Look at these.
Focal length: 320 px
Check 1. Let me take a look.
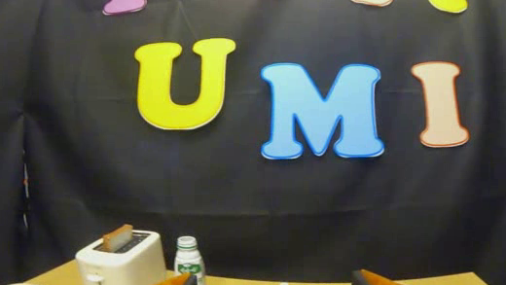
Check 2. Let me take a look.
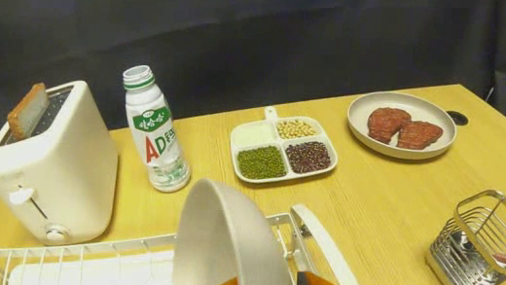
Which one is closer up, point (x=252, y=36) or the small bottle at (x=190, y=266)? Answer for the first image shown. The small bottle at (x=190, y=266).
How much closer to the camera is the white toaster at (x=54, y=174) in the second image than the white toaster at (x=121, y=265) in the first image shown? 19.3 cm.
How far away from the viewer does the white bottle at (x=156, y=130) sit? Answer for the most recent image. 36.9 cm.
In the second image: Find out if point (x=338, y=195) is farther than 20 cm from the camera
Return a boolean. True
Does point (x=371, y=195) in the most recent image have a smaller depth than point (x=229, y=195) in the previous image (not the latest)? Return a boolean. True
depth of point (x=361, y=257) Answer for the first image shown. 82.6 cm.
